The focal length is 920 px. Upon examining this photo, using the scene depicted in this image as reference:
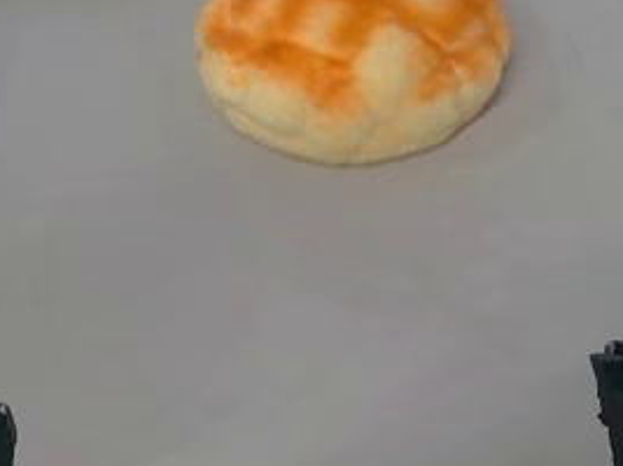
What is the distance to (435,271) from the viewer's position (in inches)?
10.17

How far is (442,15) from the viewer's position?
0.276 m

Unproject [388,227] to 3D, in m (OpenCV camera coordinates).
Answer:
(0.022, -0.001, 0.270)

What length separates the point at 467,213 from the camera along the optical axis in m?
0.273

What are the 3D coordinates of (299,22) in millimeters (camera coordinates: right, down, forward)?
(-4, -59, 270)

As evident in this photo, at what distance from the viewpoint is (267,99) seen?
27.2 centimetres

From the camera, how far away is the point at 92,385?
0.229m

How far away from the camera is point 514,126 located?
29.7 centimetres

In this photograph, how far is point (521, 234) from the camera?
0.267m

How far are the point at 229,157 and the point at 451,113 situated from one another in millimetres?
68

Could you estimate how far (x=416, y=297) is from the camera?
252mm

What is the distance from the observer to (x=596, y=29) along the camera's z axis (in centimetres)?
32.7

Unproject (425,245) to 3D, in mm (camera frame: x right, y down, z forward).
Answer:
(32, 4, 265)

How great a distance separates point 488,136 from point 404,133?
0.104ft
